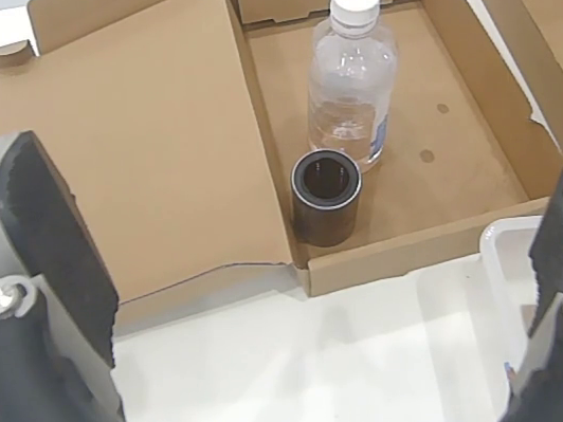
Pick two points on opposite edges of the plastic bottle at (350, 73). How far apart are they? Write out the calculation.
True span ≈ 5.9 cm
Edges: (309, 69), (394, 78)
Span in the image = √((394 − 309)² + (78 − 69)²) = 85 px
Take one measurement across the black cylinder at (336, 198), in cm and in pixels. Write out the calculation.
True span ≈ 4.7 cm
Edges: (292, 198), (360, 198)
Span in the image = 360 − 292 = 68 px
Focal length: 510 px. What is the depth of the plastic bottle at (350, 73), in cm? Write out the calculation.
Depth = focal length × true span ÷ span in the image = 510 × 5.9 ÷ 85 = 35.4 cm
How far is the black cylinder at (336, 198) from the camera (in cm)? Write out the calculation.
Depth = focal length × true span ÷ span in the image = 510 × 4.7 ÷ 68 = 35.2 cm
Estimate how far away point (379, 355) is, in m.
0.367
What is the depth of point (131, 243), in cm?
37.3
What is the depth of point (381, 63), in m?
0.340
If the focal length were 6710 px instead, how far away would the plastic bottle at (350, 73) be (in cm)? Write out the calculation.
Depth = focal length × true span ÷ span in the image = 6710 × 5.9 ÷ 85 = 465.8 cm
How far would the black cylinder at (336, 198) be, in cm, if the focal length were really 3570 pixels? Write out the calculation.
Depth = focal length × true span ÷ span in the image = 3570 × 4.7 ÷ 68 = 246.8 cm
